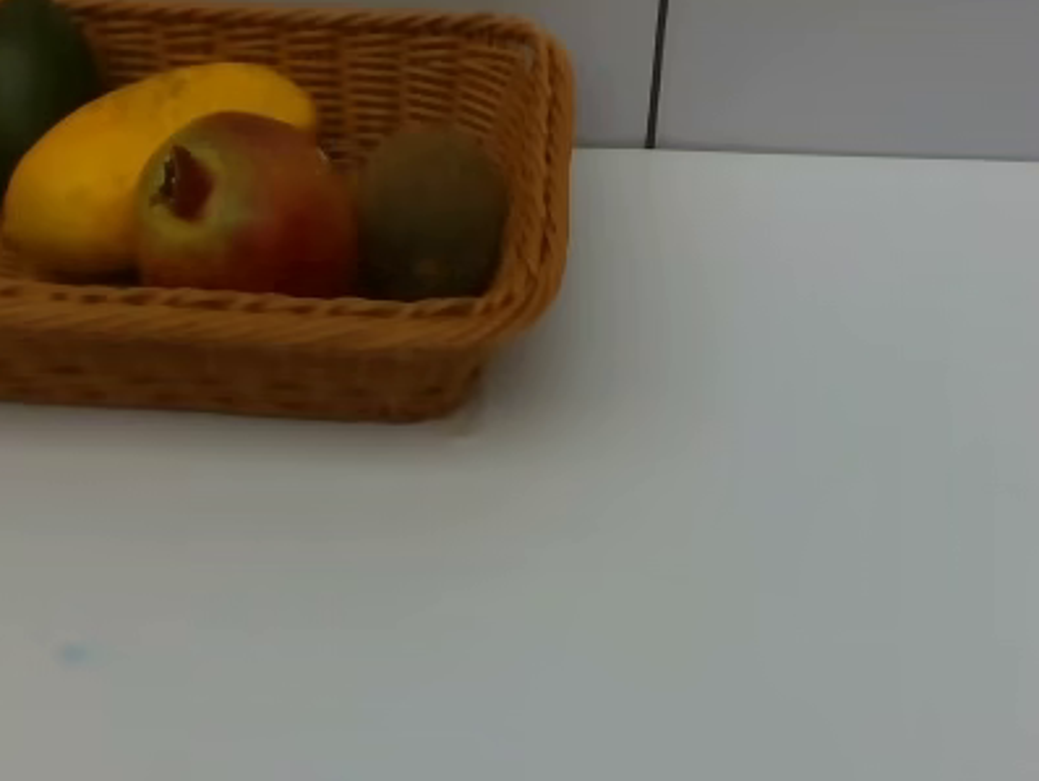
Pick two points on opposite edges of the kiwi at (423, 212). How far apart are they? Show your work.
Real size ≈ 5.2 cm
Endpoints: (358, 212), (505, 212)
Size in the image = 505 − 358 = 147 px
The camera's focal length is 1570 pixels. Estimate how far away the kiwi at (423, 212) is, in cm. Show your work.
Depth = focal length × real size ÷ size in the image = 1570 × 5.2 ÷ 147 = 55.5 cm
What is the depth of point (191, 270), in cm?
51.8
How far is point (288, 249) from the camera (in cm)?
52.0
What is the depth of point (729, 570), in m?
0.513
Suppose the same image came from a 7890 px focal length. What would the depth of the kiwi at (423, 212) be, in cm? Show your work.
Depth = focal length × real size ÷ size in the image = 7890 × 5.2 ÷ 147 = 279.1 cm
